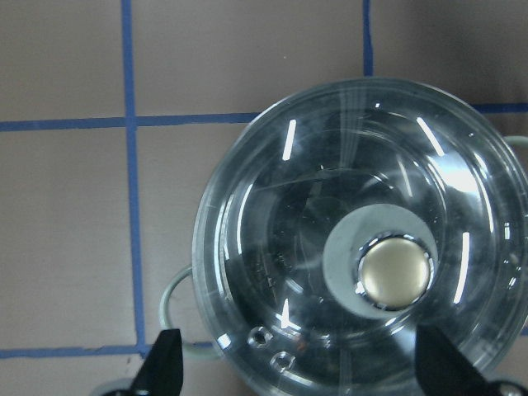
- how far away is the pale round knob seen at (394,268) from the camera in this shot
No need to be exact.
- Looks like 20 cm.
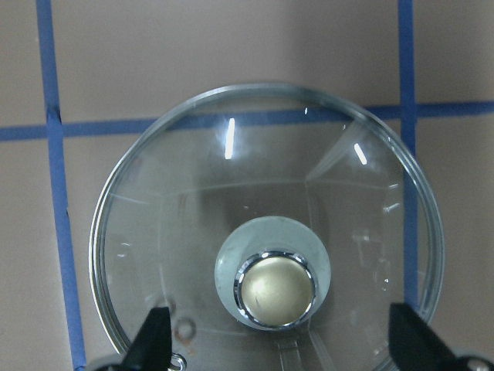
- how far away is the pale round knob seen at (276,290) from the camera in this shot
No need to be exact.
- Looks like 18 cm.
